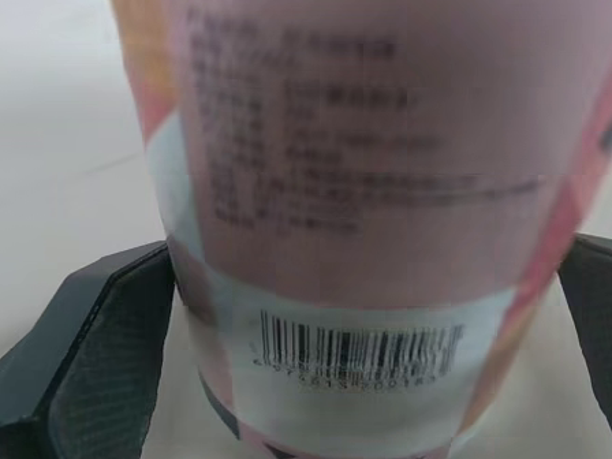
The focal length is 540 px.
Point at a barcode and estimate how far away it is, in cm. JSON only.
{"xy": [379, 359], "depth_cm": 6.7}
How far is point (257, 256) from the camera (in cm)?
6.1
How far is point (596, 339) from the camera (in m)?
0.080
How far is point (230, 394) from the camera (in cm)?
8.2
